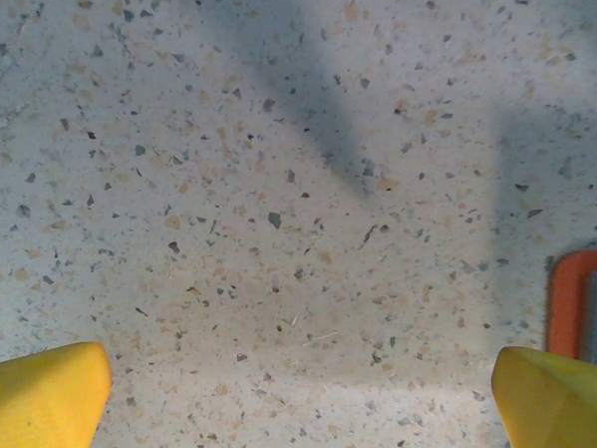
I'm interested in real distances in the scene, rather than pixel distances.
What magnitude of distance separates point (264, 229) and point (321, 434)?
0.062 metres

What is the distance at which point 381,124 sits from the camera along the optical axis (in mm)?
97

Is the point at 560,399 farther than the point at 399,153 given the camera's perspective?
No

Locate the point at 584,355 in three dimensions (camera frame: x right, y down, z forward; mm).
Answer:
(78, 36, 105)

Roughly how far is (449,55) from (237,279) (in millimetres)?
78

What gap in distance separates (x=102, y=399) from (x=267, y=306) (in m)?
0.046

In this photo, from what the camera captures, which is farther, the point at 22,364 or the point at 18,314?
the point at 18,314

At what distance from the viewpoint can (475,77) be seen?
95mm

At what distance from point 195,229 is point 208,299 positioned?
0.064 feet

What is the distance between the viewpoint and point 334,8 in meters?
0.093

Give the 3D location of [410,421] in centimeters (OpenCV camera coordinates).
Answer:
(3.2, 5.7, 11.1)

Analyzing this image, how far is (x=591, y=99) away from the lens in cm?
9.5

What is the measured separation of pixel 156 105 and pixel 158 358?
0.069 meters

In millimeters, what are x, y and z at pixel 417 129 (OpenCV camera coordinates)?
(30, -24, 97)

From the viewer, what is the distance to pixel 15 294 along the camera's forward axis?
106mm

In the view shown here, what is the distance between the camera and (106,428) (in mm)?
113

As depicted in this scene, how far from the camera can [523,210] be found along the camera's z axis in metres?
0.100

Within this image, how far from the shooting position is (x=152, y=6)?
9.3 centimetres

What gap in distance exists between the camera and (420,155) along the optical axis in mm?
98

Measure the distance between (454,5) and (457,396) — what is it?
0.337ft
